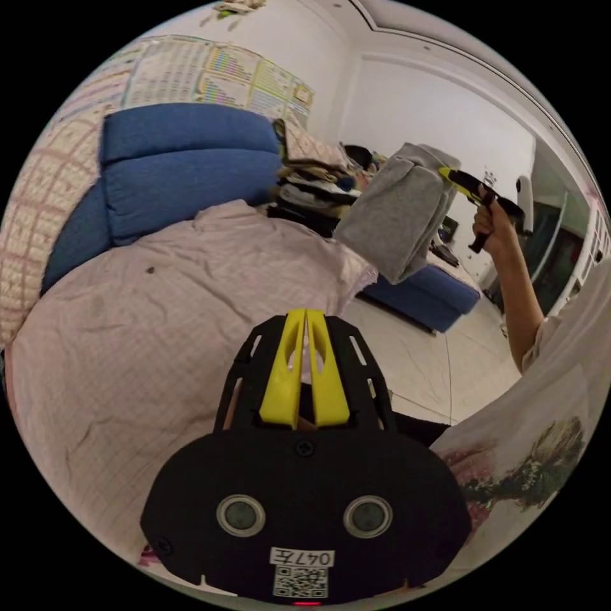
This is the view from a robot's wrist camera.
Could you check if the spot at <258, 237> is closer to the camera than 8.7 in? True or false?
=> False
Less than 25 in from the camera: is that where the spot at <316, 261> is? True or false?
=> True
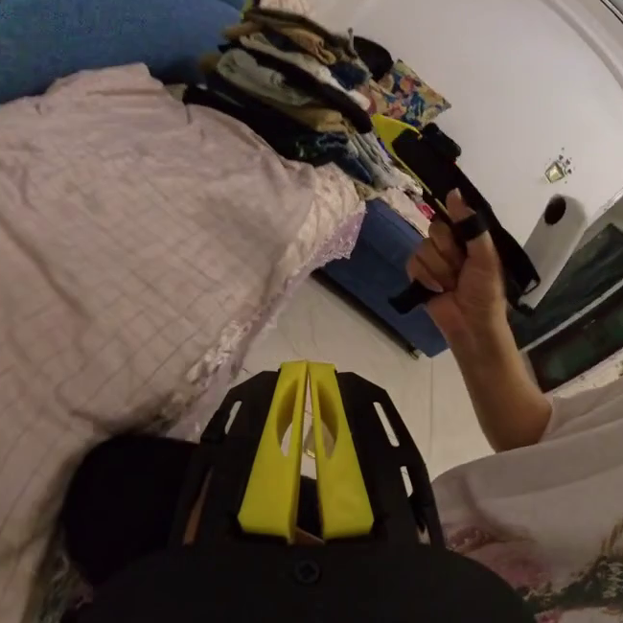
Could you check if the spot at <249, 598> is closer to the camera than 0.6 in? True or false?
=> False
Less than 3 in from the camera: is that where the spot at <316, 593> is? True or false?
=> True
